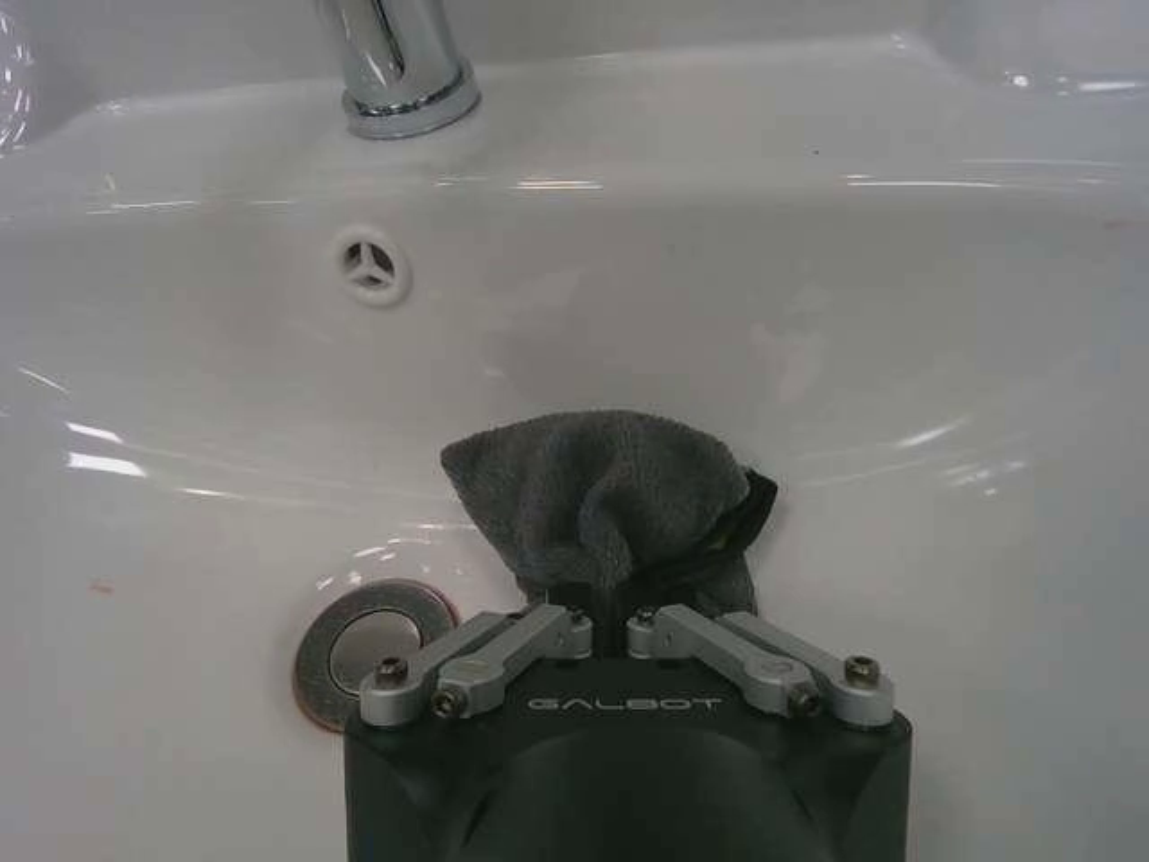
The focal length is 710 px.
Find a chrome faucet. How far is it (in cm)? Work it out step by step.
Position in the image: (397, 63)
Opposite edges: (343, 74), (456, 46)
Size in pixels = √((456 - 343)² + (74 - 46)²) = 116 px
Actual size ≈ 4.1 cm
Distance from the camera = focal length · actual size / size in pixels = 710 · 4.1 / 116 = 25.1 cm
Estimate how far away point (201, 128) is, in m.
0.289
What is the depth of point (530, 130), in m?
0.242
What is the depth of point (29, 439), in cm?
30.5
